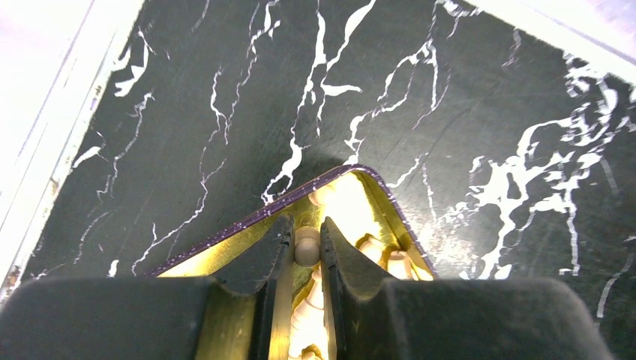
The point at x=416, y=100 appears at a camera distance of 0.19m.
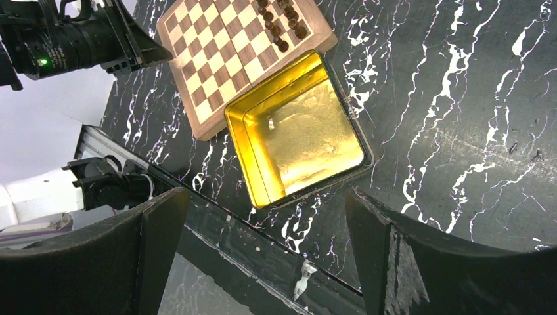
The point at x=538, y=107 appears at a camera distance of 0.29m.
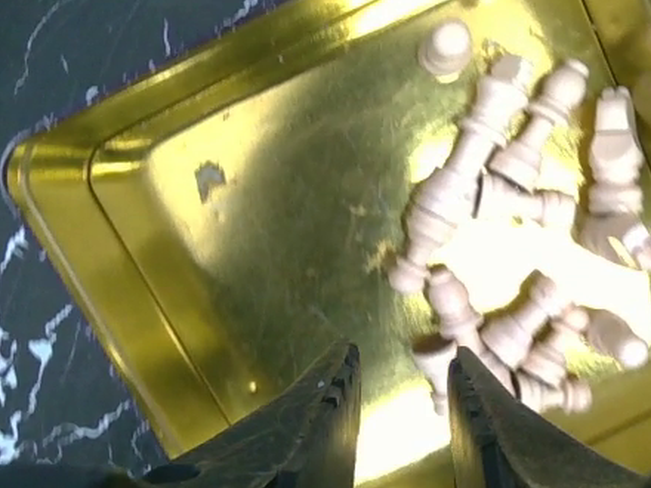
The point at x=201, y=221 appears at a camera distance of 0.22m.
